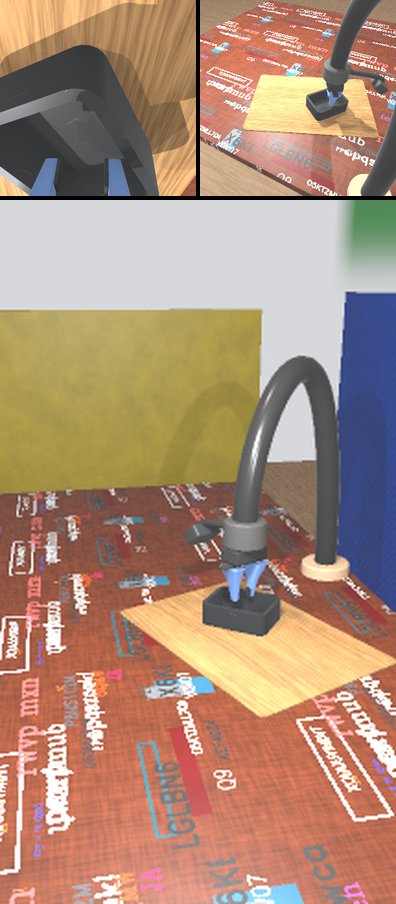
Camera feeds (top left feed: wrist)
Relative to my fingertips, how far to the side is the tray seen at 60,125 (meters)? left 0.019
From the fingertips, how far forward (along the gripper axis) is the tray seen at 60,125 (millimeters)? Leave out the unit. 32
